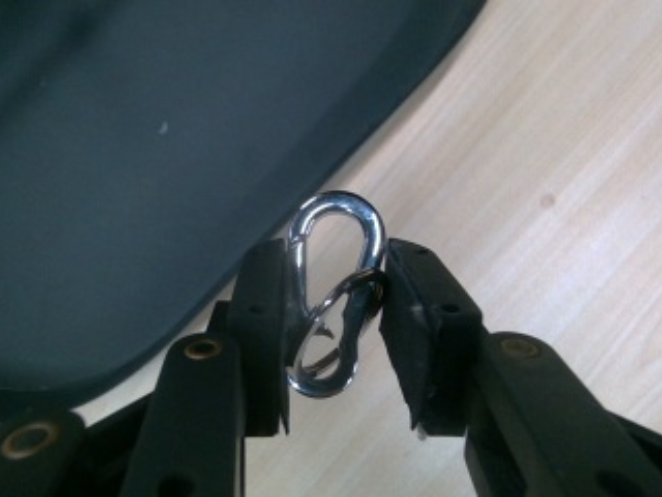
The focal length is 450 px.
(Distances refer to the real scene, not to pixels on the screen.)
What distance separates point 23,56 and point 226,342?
15.8 cm

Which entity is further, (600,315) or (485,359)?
(600,315)

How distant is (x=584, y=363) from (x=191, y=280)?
17.2 centimetres

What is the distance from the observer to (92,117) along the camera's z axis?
164 millimetres

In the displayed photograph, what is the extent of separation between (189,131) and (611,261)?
0.18 m

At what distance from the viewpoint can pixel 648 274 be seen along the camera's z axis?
206 millimetres

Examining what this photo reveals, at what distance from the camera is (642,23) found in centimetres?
19.7

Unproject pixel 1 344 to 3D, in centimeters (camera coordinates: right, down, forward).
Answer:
(-13.0, 3.8, 16.5)

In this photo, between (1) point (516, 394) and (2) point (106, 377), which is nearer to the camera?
(1) point (516, 394)

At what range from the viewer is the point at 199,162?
172 millimetres

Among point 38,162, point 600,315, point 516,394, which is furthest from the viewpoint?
point 600,315

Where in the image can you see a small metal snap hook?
(332,297)

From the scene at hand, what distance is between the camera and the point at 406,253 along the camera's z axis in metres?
0.10

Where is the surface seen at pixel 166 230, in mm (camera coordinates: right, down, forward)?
(-65, -7, 171)

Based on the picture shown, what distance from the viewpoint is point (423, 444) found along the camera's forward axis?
0.641 feet

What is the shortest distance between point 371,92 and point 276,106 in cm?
3.8

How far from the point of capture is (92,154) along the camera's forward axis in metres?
0.17

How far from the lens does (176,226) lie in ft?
0.56
